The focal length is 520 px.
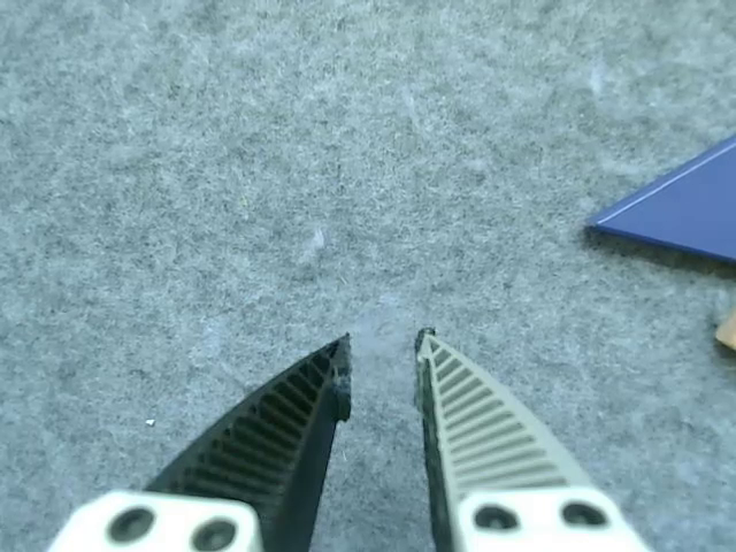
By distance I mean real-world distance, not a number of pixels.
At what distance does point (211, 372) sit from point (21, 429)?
0.226 feet

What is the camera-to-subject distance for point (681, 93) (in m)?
0.14

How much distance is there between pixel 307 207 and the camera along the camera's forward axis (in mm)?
157

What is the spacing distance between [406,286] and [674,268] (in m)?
0.08

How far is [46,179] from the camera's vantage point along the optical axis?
165mm

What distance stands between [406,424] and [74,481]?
0.11m

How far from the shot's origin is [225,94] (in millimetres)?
158

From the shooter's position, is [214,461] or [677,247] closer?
[214,461]

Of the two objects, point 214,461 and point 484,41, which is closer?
point 214,461

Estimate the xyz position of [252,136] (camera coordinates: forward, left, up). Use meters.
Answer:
(0.157, 0.036, 0.044)

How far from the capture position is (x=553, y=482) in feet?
0.25

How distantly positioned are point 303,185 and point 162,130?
47 millimetres

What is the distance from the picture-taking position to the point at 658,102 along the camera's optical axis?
0.14m

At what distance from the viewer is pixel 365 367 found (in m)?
0.16

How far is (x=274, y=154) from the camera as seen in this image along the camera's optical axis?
0.16 meters

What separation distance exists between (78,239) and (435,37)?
0.13 m

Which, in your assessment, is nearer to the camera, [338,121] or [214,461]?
[214,461]

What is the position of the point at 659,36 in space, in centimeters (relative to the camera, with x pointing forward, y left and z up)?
(14.3, -8.0, 6.8)

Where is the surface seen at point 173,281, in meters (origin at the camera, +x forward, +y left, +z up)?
(0.163, 0.062, 0.000)

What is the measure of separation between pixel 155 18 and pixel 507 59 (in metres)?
0.11

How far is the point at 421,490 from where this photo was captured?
15.9cm
